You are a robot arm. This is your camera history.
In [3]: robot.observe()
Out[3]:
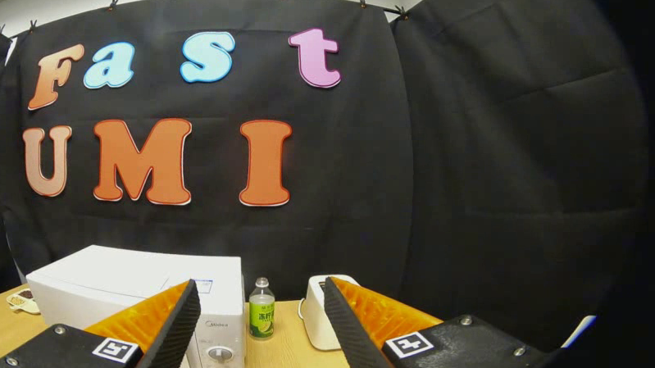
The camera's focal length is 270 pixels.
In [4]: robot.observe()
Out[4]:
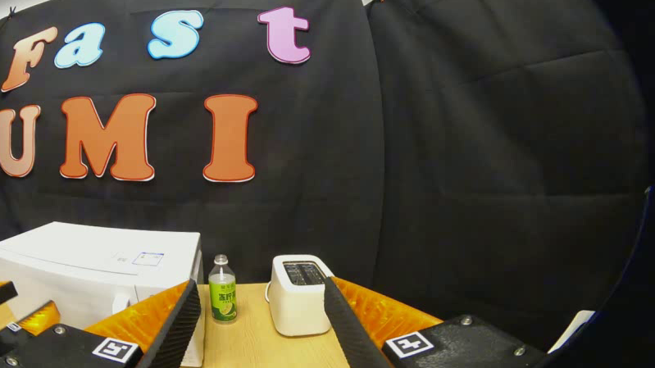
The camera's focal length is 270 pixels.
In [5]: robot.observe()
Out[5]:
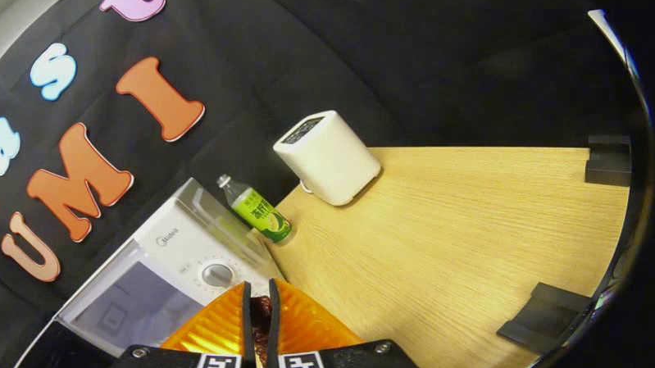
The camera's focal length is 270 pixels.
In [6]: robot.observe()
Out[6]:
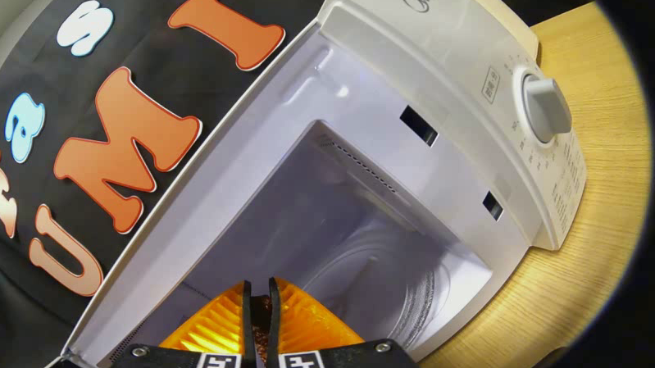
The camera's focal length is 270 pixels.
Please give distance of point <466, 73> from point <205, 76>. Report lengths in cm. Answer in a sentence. The actual distance between point <466, 73> and point <205, 76> is close to 55.5 cm.
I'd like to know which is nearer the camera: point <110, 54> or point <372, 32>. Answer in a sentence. Of point <110, 54> and point <372, 32>, the lower depth value goes to point <372, 32>.
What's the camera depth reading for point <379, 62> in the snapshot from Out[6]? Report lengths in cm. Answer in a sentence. The scene depth at point <379, 62> in the snapshot from Out[6] is 9.7 cm.
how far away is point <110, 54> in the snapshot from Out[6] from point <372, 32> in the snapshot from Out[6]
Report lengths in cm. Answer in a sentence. The vector from point <372, 32> in the snapshot from Out[6] to point <110, 54> in the snapshot from Out[6] has a length of 71.2 cm.
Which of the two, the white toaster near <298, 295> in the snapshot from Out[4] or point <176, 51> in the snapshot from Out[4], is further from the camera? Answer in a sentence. When the white toaster near <298, 295> in the snapshot from Out[4] and point <176, 51> in the snapshot from Out[4] are compared by camera distance, the farther is point <176, 51> in the snapshot from Out[4].
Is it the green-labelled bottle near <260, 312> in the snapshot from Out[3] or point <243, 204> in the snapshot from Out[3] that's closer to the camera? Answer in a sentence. Comparing how far the green-labelled bottle near <260, 312> in the snapshot from Out[3] and point <243, 204> in the snapshot from Out[3] are from the camera, the nearer is the green-labelled bottle near <260, 312> in the snapshot from Out[3].
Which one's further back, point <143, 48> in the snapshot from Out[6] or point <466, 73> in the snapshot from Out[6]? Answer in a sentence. Seen from the camera, of point <143, 48> in the snapshot from Out[6] and point <466, 73> in the snapshot from Out[6] the further one is point <143, 48> in the snapshot from Out[6].
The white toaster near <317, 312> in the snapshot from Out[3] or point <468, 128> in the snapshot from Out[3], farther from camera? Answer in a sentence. Of the white toaster near <317, 312> in the snapshot from Out[3] and point <468, 128> in the snapshot from Out[3], the one with the larger depth is point <468, 128> in the snapshot from Out[3].
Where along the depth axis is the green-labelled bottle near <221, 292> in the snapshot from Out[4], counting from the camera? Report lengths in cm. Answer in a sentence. In camera coordinates, the green-labelled bottle near <221, 292> in the snapshot from Out[4] has a depth of 48.8 cm.
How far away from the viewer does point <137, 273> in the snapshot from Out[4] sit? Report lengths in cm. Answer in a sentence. The camera sees point <137, 273> in the snapshot from Out[4] at a depth of 28.6 cm.
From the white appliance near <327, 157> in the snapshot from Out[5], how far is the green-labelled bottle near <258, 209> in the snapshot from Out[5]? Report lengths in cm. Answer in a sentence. In the real scene, the white appliance near <327, 157> in the snapshot from Out[5] and the green-labelled bottle near <258, 209> in the snapshot from Out[5] are separated by 18.1 cm, point to point.
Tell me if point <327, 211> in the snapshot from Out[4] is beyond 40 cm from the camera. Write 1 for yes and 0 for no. 1
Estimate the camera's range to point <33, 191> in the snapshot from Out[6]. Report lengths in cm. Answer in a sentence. The distance between the camera and point <33, 191> in the snapshot from Out[6] comes out to 39.7 cm.
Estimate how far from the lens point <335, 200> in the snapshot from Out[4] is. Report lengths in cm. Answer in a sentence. From the lens, point <335, 200> in the snapshot from Out[4] is about 88.0 cm away.
